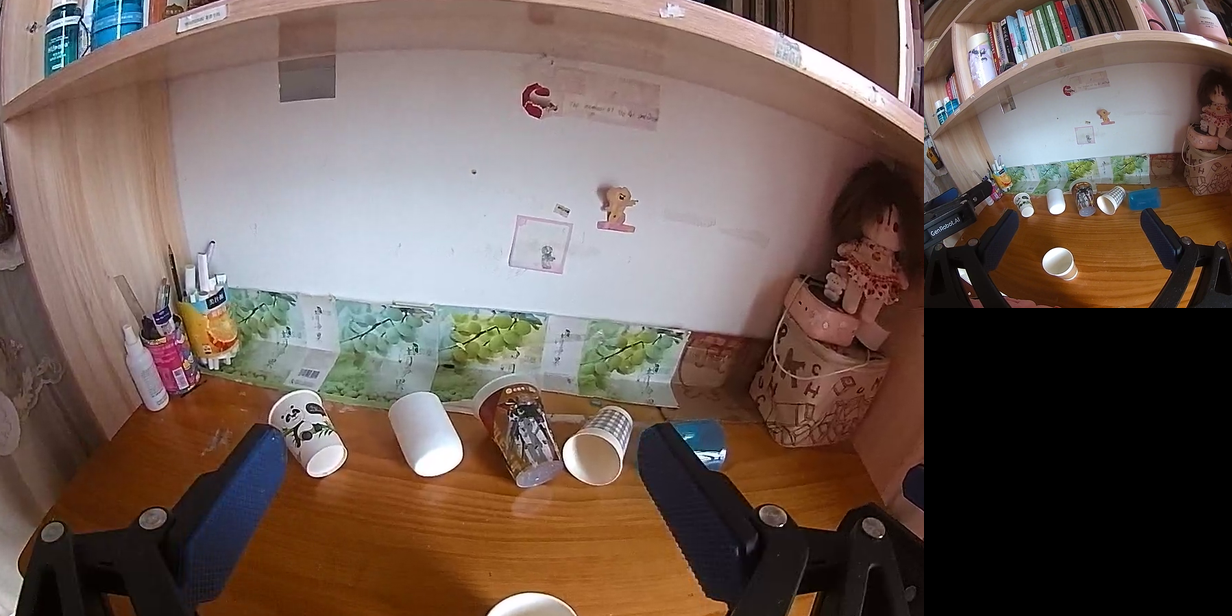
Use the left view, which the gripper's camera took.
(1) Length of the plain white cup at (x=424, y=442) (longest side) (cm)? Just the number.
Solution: 10
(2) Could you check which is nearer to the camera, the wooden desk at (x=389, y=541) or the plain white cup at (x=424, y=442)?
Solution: wooden desk
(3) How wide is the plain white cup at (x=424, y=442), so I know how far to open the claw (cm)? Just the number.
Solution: 6
